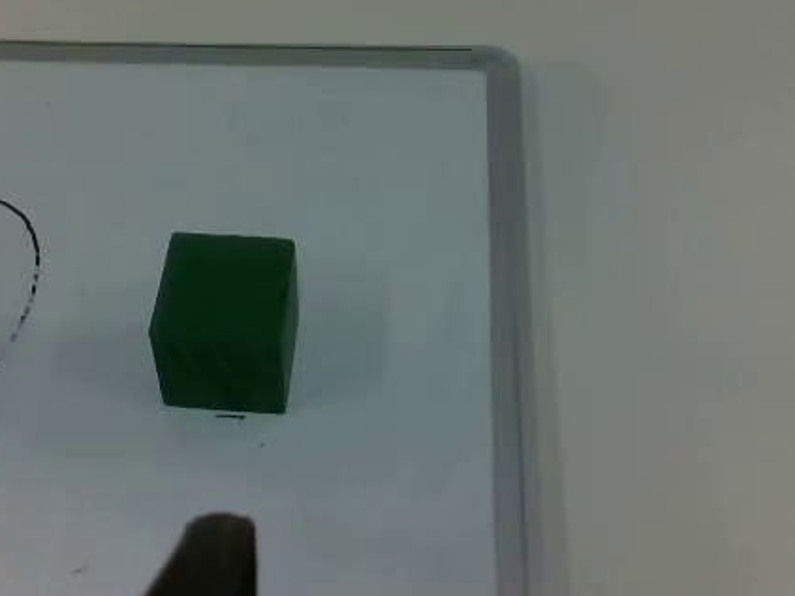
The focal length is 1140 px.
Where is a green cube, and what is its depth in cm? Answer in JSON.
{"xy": [224, 318], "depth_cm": 41.3}
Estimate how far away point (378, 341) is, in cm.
46.6
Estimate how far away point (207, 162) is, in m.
0.540
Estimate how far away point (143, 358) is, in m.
0.467
